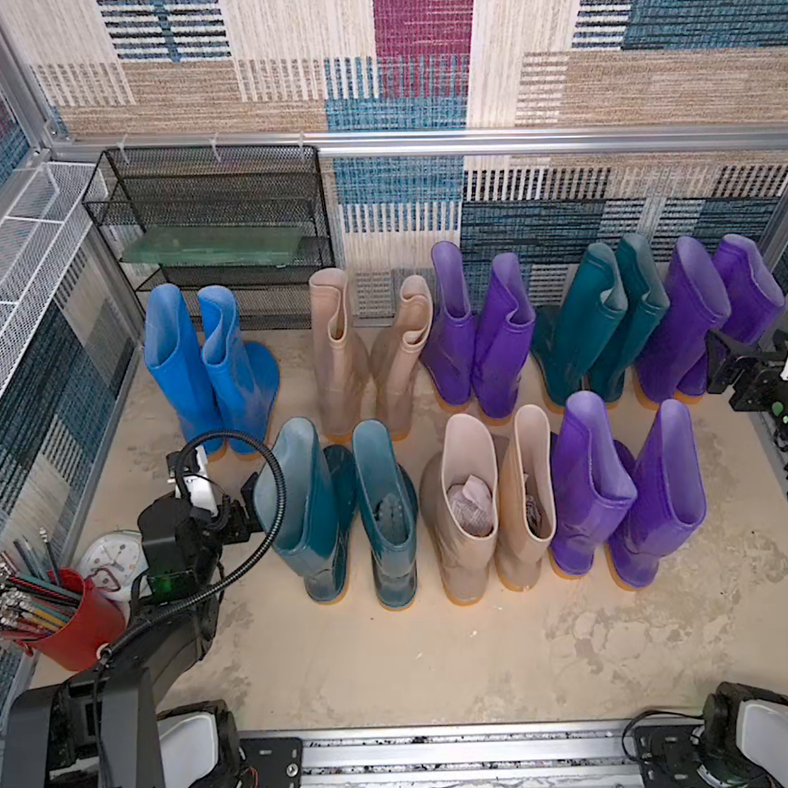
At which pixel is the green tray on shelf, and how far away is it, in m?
(161, 245), 0.997 m
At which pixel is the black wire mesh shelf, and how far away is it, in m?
(254, 222), 1.096 m
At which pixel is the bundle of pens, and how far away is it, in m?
(14, 596), 0.695 m
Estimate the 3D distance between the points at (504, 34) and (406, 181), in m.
0.270
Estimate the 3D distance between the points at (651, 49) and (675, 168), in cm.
22.0
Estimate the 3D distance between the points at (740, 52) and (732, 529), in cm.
69.8
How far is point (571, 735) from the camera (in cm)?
78.7
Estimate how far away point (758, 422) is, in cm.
109.1
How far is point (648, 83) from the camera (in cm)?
91.3
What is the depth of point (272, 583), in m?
0.898
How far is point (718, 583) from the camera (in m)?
0.896
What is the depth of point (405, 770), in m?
0.763
